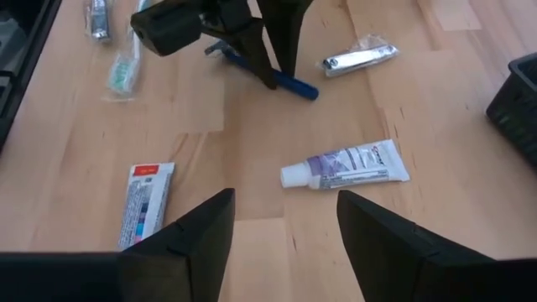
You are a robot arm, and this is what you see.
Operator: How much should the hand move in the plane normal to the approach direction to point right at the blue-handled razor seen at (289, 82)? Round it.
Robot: To line the gripper up with the blue-handled razor seen at (289, 82) in its own frame, it should move 0.01 metres to the right and 0.03 metres up.
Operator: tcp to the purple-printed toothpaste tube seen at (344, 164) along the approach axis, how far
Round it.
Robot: 0.09 metres in the pointing direction.
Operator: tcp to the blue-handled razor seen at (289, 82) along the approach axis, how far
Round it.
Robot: 0.16 metres in the pointing direction.
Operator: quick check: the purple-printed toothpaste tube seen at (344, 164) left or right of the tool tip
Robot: It's right for the purple-printed toothpaste tube seen at (344, 164).
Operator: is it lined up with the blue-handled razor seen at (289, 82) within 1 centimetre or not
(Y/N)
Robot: N
